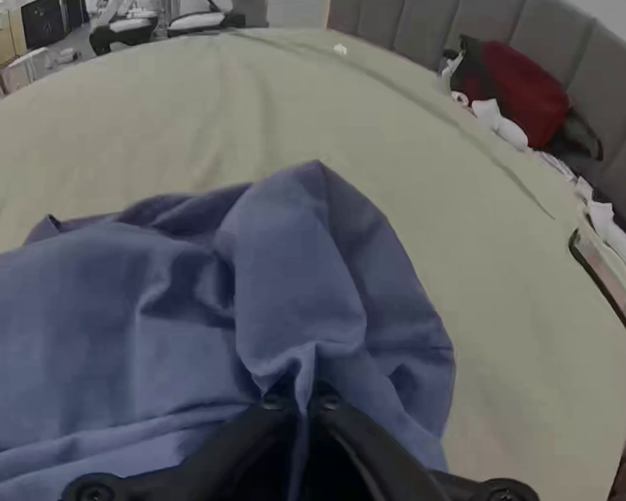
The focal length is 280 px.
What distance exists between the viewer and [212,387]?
0.334 ft

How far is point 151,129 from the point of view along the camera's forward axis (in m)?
0.25

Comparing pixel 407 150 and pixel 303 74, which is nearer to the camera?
pixel 407 150

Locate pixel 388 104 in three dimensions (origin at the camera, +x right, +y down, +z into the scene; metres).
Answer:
(0.112, -0.213, 0.374)

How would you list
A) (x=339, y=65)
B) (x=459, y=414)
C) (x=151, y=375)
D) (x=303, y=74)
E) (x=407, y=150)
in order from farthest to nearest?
1. (x=339, y=65)
2. (x=303, y=74)
3. (x=407, y=150)
4. (x=459, y=414)
5. (x=151, y=375)

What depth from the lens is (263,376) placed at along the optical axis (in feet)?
0.32

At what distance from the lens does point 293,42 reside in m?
0.57

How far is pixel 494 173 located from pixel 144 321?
386mm

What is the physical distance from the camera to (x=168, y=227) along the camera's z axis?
0.486 feet

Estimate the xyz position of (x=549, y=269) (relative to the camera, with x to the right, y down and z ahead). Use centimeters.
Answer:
(23.3, 1.6, 21.8)

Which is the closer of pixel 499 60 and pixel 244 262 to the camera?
pixel 244 262

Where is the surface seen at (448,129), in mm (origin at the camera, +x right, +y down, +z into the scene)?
(195, -174, 360)

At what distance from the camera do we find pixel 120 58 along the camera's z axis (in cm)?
45.2

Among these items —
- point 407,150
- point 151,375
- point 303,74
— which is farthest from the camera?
point 303,74

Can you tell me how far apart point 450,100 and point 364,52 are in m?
0.27

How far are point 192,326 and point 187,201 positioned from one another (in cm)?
7.5

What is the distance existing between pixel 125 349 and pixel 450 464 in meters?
0.17

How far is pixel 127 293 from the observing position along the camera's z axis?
0.388ft

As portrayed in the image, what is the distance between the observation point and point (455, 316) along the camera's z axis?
16.7cm

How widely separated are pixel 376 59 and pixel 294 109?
41.4 cm

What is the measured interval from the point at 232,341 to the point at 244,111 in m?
0.27

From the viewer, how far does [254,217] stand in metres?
0.12

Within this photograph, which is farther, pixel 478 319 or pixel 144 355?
pixel 478 319
